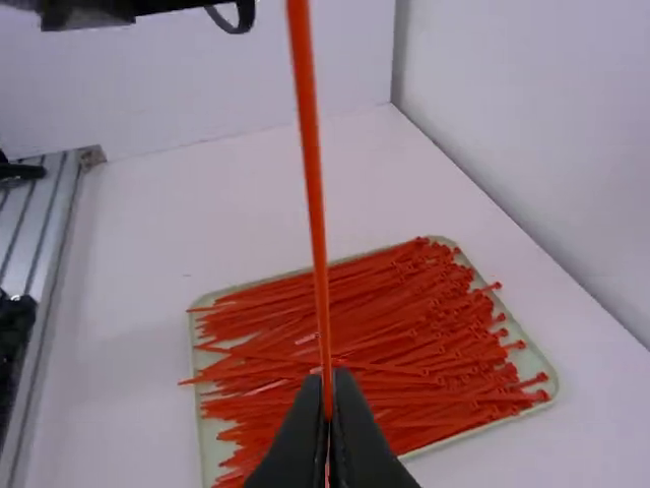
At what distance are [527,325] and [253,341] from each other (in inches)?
12.99

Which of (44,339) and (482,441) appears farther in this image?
(44,339)

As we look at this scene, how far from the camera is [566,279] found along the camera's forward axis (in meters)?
0.53

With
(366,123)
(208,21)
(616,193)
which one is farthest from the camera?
(366,123)

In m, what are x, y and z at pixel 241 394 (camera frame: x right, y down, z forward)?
(-0.092, 0.158, 0.428)

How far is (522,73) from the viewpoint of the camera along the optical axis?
1.801 ft

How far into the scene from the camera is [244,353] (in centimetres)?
45.9

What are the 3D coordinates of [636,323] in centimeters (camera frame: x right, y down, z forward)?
(37.4, 9.1, 47.5)

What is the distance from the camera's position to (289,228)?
619mm

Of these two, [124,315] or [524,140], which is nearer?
[124,315]

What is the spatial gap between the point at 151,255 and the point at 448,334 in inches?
16.98

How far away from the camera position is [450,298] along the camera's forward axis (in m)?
0.50

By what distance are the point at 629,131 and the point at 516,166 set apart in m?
0.18

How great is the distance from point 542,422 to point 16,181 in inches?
33.50

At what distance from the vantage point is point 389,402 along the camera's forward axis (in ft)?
1.33

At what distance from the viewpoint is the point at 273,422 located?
40.1 cm

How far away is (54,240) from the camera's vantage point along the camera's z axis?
22.65 inches

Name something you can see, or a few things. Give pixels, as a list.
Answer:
- thin red plastic cable tie [312, 203]
